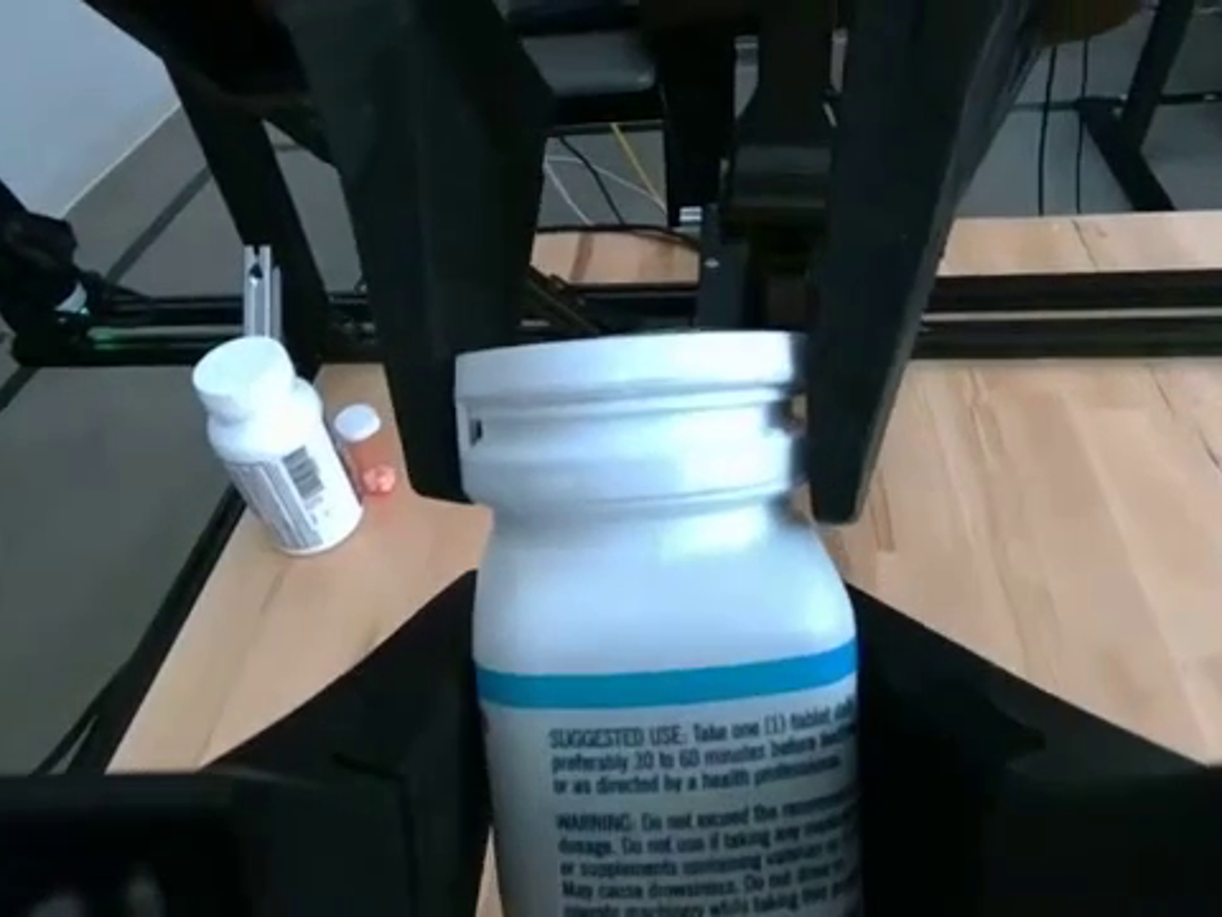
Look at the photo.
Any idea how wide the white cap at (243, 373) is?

5.2 centimetres

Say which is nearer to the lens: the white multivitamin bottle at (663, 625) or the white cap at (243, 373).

The white multivitamin bottle

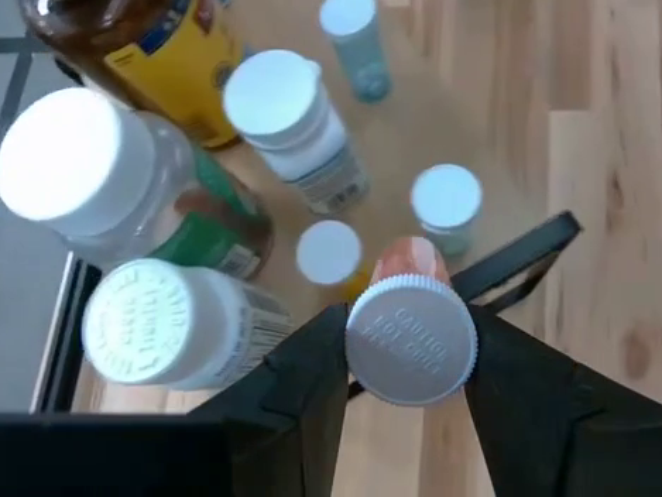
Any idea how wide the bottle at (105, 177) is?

6.0 centimetres

